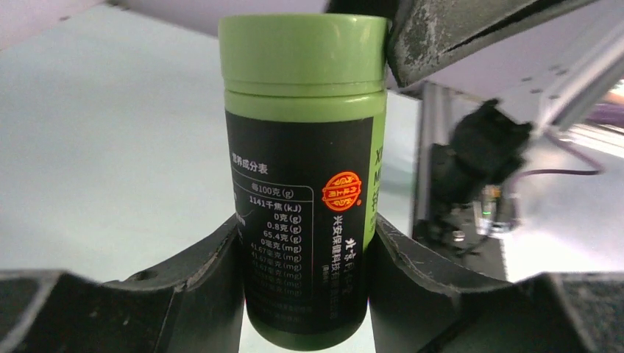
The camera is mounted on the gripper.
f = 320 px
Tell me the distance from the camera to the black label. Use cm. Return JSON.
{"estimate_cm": 8.6}
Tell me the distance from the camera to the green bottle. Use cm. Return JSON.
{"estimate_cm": 7.6}
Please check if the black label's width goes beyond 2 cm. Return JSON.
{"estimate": true}
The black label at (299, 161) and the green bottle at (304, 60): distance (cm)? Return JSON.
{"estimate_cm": 2.6}
